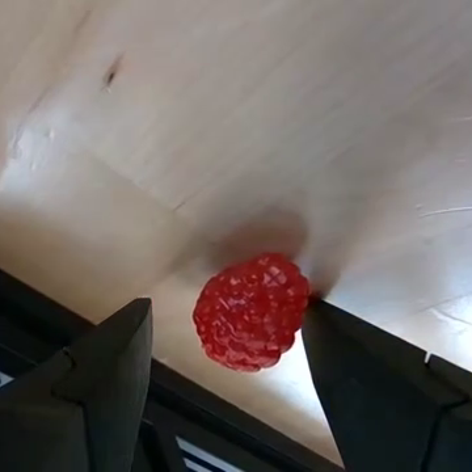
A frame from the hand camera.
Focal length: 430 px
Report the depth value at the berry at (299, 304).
around 9.4 centimetres

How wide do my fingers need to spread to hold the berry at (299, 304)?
around 2.3 centimetres

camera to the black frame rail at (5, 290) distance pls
around 11.7 centimetres

